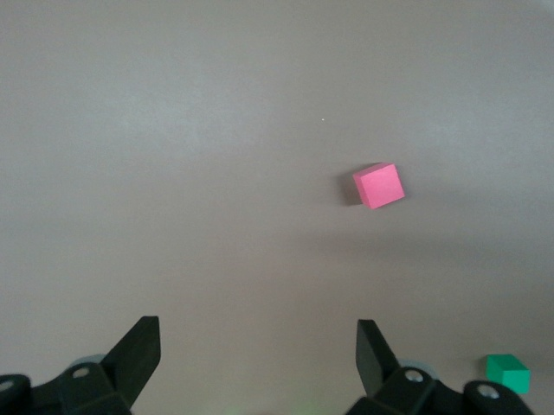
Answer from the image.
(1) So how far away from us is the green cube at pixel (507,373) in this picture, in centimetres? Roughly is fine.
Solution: Approximately 63 centimetres.
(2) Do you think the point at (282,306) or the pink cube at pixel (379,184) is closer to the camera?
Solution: The closer one is the pink cube at pixel (379,184).
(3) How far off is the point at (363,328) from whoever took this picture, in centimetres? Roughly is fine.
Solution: About 15 centimetres from the camera.
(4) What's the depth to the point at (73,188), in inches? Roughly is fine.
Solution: 24 inches, roughly.
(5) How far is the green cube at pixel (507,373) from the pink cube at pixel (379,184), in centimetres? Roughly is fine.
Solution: It's about 44 centimetres.
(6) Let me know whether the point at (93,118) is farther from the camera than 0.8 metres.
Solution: No.
